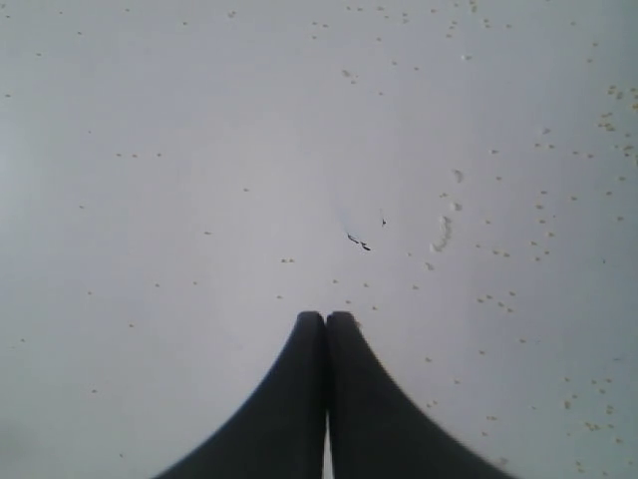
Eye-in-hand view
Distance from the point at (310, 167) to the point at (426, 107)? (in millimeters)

about 67 mm

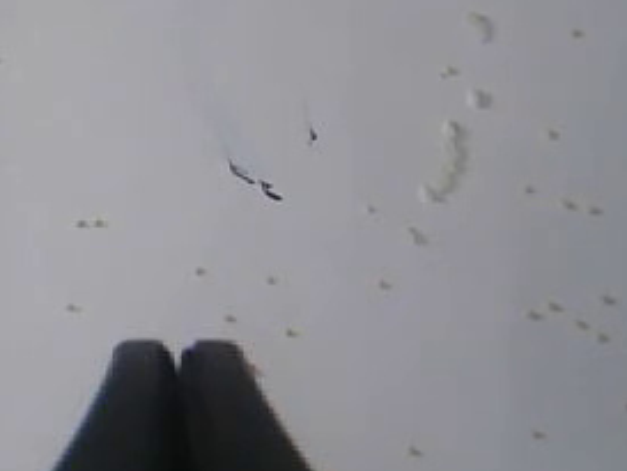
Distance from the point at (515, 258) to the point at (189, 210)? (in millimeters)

about 72 mm

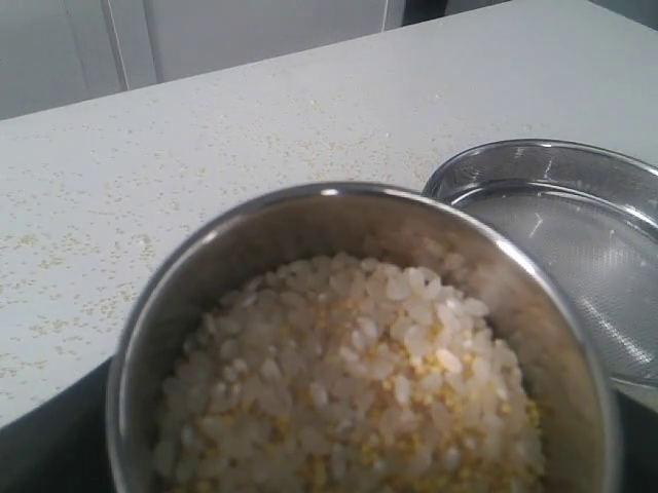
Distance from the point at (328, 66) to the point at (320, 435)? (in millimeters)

about 528 mm

